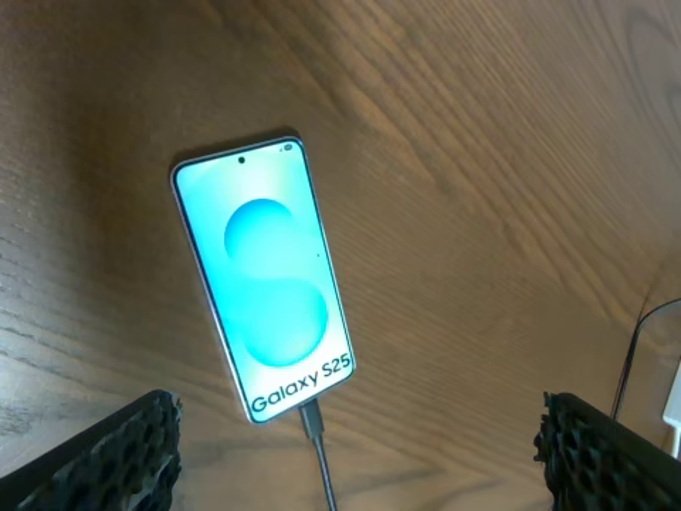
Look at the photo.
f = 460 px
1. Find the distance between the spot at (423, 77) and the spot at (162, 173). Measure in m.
Estimated: 0.170 m.
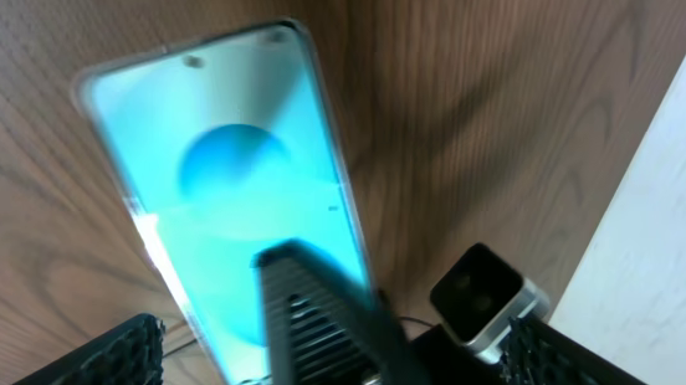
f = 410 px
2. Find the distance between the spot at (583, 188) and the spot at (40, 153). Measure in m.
Estimated: 0.546 m.
